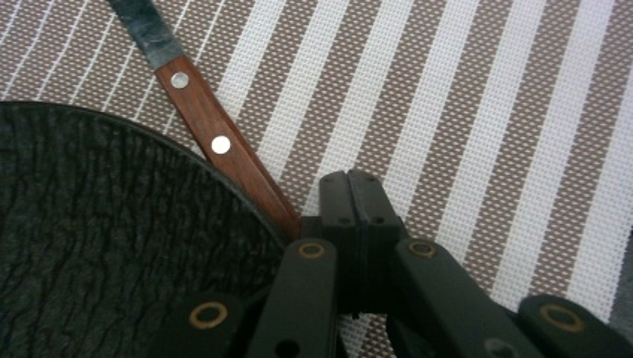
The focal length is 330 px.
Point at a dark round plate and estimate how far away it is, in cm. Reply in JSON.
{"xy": [133, 230], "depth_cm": 9.9}
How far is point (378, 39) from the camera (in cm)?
11.9
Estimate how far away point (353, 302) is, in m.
0.078
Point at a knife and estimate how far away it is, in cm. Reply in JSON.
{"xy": [227, 151], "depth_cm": 10.7}
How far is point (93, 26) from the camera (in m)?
0.124
